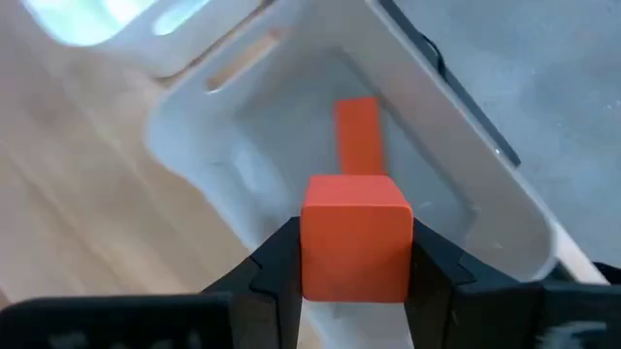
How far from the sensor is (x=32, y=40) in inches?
9.59

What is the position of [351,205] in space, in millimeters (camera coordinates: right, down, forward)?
(10, 8, 84)

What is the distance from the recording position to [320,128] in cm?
23.9

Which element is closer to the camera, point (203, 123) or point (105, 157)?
point (203, 123)

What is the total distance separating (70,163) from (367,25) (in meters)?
0.241

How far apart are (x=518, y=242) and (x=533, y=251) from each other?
0.038 feet

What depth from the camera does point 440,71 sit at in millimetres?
239

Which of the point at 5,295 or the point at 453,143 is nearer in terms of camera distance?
the point at 453,143

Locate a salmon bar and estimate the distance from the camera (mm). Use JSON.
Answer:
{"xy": [358, 135], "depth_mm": 224}

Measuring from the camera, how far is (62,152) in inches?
9.54

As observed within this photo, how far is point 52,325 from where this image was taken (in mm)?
36

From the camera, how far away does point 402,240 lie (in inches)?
3.32

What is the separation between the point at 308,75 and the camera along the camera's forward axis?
24.1cm

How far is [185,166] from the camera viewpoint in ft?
0.593

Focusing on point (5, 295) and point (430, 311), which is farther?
point (5, 295)

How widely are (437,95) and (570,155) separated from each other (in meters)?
0.229

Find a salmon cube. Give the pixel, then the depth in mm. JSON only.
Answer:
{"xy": [354, 237], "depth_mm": 85}

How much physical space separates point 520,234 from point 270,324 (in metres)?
0.172

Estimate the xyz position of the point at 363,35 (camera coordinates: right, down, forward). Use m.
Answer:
(0.029, -0.085, 0.190)
